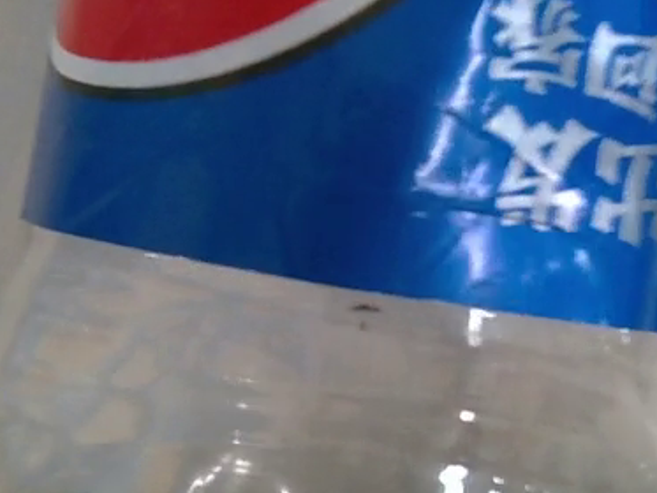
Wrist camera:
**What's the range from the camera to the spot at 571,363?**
Approx. 9.2 centimetres

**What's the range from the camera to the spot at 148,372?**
Approx. 10.0 centimetres

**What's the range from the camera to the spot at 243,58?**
Approx. 4.7 centimetres

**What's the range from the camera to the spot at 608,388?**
Approx. 9.0 centimetres

